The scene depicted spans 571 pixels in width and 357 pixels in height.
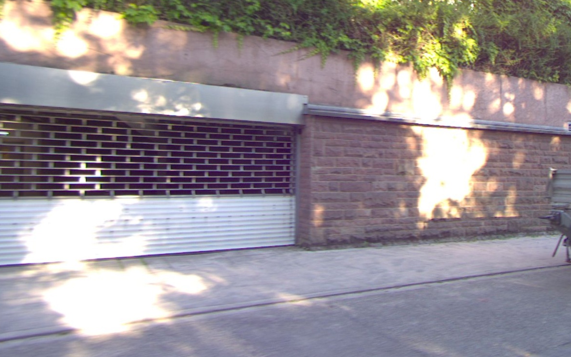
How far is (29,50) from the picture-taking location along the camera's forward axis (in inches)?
278

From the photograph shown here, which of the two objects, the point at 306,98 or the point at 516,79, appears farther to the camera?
the point at 516,79

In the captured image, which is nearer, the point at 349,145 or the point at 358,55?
the point at 349,145

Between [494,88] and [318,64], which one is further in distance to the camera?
[494,88]

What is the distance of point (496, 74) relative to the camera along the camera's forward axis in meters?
10.7

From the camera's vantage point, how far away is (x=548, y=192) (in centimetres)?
723

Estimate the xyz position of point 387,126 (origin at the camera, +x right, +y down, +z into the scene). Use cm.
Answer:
(193, -93, 882)

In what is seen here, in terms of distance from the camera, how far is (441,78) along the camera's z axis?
33.0 ft

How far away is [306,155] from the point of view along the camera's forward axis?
8.22 m

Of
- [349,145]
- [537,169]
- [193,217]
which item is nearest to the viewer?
[193,217]

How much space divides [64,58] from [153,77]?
1.22m

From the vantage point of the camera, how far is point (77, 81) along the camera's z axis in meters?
6.97

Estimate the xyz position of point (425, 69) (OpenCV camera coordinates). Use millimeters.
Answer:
(2991, -2218, 9827)

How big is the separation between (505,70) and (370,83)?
4.51m

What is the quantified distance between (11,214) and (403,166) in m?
6.34

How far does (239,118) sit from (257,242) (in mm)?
2081

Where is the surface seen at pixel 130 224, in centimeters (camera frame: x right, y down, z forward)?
(-232, 66, 757)

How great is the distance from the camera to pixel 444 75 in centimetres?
1002

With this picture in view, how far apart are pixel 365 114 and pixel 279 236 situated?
2.61 meters

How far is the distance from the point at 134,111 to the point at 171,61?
41.6 inches

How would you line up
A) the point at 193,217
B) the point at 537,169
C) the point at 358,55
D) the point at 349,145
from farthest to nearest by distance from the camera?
the point at 537,169 → the point at 358,55 → the point at 349,145 → the point at 193,217

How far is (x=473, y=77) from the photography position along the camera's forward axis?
10.4 m

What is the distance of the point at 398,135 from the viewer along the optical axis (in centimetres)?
892
